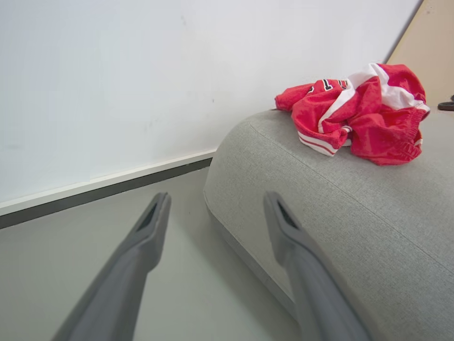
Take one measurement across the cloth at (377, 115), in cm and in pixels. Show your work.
Real span ≈ 20.7 cm
Edge pixels: (300, 139), (425, 102)
Span in pixels = sqrt((425 - 300)^2 + (139 - 102)^2) = 130 px
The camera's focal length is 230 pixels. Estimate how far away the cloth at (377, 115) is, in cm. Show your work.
Distance from the camera = focal length * real span / span in pixels = 230 * 20.7 / 130 = 36.6 cm
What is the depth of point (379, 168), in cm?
36.1
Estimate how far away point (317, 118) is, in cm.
37.5
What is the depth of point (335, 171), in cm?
36.0
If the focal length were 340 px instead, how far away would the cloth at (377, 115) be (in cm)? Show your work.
Distance from the camera = focal length * real span / span in pixels = 340 * 20.7 / 130 = 54.1 cm
